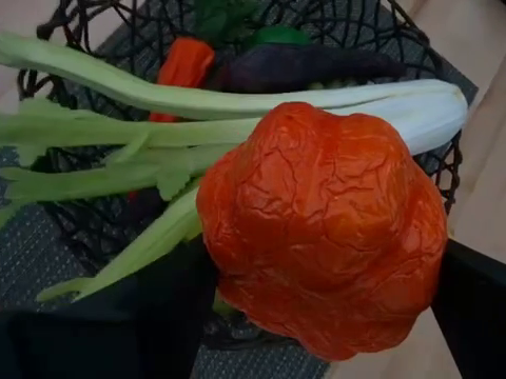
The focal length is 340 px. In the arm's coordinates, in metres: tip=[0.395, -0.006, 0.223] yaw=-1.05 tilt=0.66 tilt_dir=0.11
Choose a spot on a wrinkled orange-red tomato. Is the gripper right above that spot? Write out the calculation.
Wrinkled orange-red tomato: pixel (322, 227)
Where the gripper would land: (323, 252)
Offset right in the picture ≈ -0.015 m
Offset up in the picture ≈ 0.003 m
Picture right, in the arm's axes = (cos(yaw), sin(yaw)) = (cos(-1.05), sin(-1.05)) = (0.498, -0.867)
Picture up, in the arm's axes = (-sin(yaw), cos(yaw)) = (0.867, 0.498)
Move = offset right × picture right + offset up × picture up = -0.015 × (0.498, -0.867) + 0.003 × (0.867, 0.498) = (-0.005, 0.014) m
Target = tip + move = (0.395, -0.006) + (-0.005, 0.014) = (0.390, 0.008) m
Length of the move = √((-0.005)² + 0.014²) = 0.015 m
Lined up (within 0.02 m)? 0.015 < 0.02, so yes
